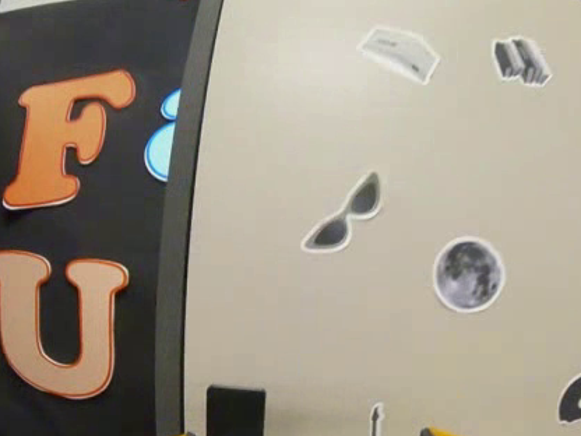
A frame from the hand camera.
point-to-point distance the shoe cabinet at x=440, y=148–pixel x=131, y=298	62.4 cm.
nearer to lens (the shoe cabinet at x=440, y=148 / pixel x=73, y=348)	The shoe cabinet at x=440, y=148.
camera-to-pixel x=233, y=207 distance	23.7 cm.
